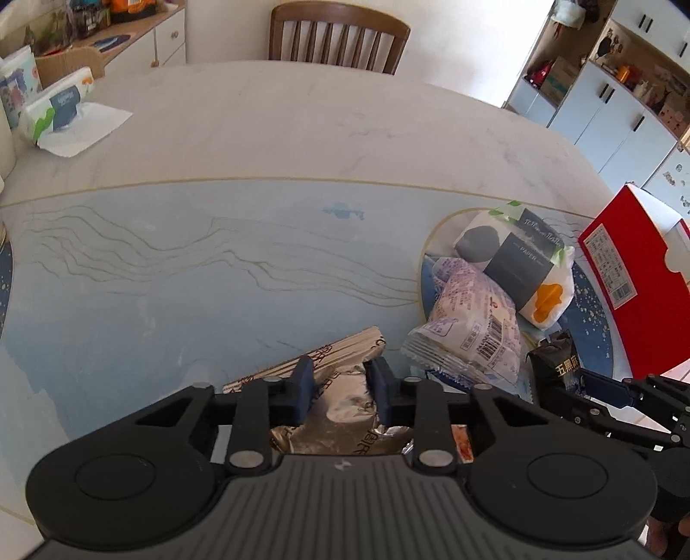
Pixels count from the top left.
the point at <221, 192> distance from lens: 0.257 m
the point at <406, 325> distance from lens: 0.226 m
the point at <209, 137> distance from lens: 0.294 m
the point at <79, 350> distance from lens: 0.164 m
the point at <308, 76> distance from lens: 0.406 m
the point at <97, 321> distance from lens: 0.178 m
